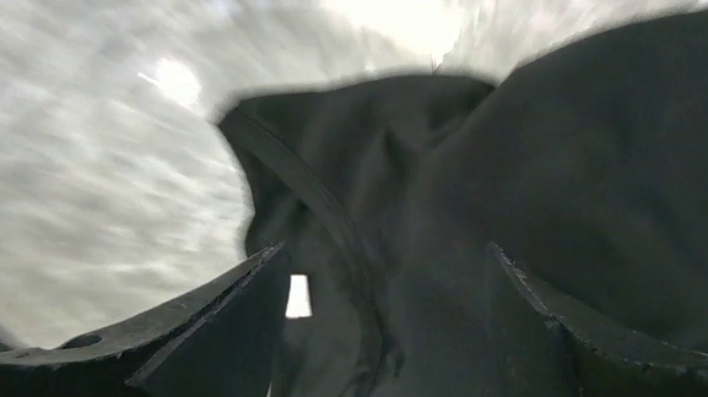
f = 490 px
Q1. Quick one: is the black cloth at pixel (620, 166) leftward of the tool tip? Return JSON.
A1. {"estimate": false}

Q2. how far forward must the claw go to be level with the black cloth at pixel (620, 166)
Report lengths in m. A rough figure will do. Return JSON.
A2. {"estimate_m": 0.08}

